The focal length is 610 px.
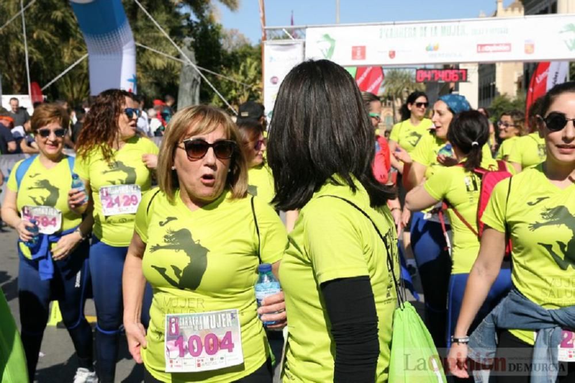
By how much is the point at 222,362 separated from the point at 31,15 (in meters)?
30.3

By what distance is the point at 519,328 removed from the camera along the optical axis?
2.62 metres

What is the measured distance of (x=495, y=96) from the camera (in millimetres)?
69438

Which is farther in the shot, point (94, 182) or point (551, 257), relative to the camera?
point (94, 182)

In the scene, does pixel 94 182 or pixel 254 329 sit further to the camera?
pixel 94 182

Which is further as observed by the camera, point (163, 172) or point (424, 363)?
point (163, 172)

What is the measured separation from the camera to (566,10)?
44.1 m

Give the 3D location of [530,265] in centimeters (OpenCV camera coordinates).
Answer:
(104, 32, 262)

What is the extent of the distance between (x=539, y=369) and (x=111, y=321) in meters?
2.73

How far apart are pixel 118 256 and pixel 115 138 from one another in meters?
0.85

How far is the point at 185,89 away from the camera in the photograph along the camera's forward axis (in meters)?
24.3

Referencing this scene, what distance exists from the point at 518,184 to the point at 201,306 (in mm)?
1494

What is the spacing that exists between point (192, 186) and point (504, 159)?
5.07 metres

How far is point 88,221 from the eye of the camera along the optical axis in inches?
168

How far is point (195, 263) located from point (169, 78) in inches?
1259

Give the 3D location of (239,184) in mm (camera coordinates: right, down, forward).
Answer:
(-226, -34, 2875)

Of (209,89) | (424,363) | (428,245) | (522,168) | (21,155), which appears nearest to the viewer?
(424,363)

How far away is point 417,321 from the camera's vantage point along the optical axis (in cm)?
187

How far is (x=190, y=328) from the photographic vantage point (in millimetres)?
2607

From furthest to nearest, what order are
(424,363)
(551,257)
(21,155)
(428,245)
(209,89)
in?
(209,89)
(21,155)
(428,245)
(551,257)
(424,363)

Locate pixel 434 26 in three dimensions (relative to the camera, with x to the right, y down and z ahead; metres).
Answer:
(3.16, -3.54, 13.16)

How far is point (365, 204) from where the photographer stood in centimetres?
178

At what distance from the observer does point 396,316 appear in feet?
6.08
